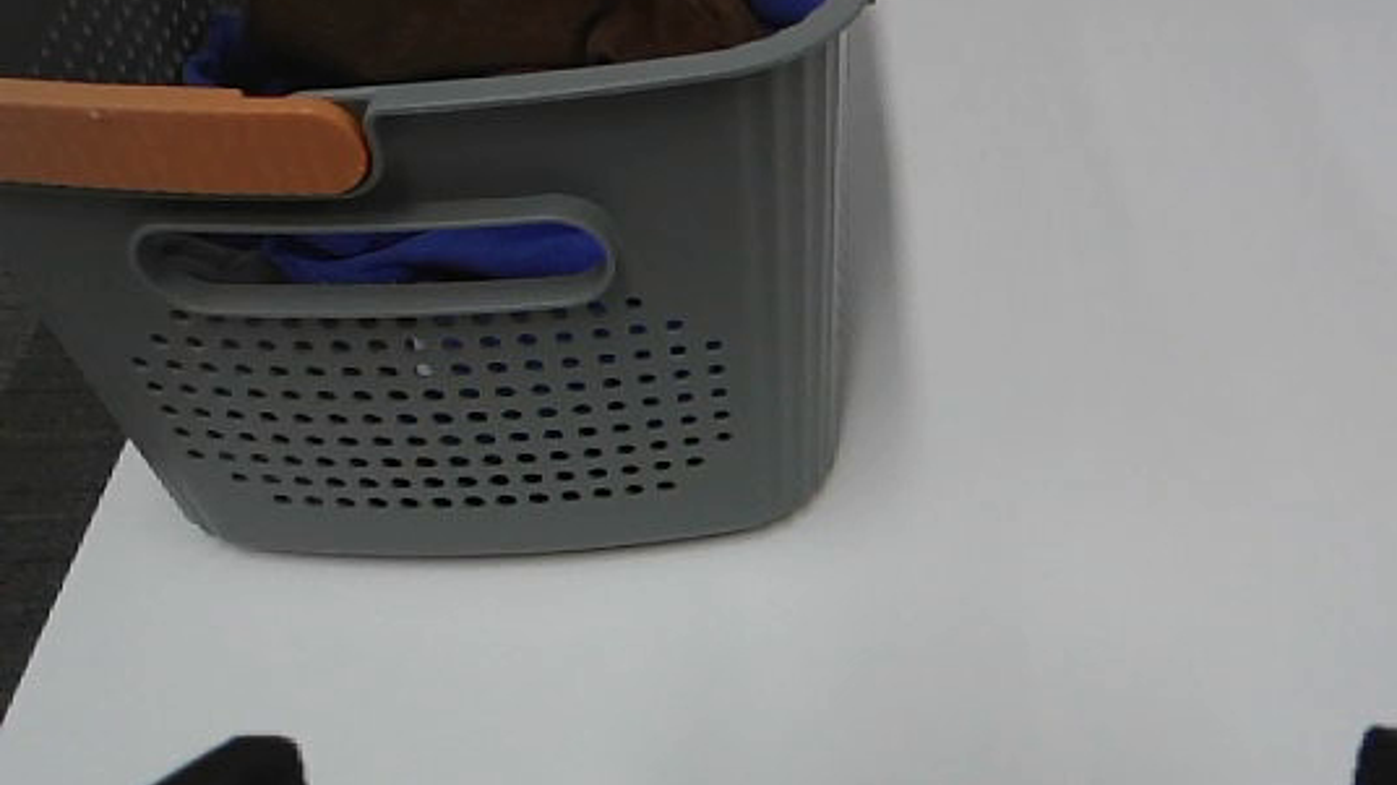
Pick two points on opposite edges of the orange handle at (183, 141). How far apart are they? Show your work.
True size: about 2.5 cm
Edges: (182, 193), (186, 86)
Size in the image = sqrt((186 - 182)^2 + (193 - 86)^2) = 107 px
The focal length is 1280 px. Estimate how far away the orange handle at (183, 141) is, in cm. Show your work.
Distance from the camera = focal length * true size / size in the image = 1280 * 2.5 / 107 = 29.9 cm
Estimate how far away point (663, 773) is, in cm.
39.9
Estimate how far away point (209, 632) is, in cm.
43.8
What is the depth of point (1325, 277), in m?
0.534
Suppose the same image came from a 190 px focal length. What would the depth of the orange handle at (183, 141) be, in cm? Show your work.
Distance from the camera = focal length * true size / size in the image = 190 * 2.5 / 107 = 4.4 cm
